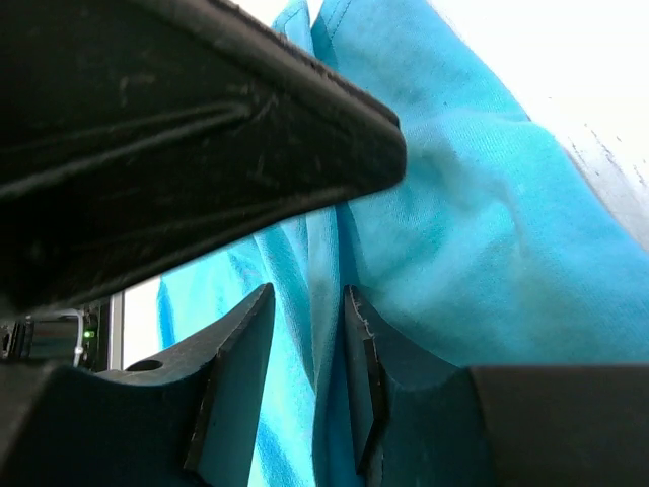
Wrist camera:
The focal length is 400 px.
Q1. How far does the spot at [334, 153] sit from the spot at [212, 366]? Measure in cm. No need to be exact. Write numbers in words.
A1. five centimetres

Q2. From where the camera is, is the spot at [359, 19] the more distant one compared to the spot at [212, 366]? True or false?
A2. true

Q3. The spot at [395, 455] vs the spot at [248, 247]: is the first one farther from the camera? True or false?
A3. false

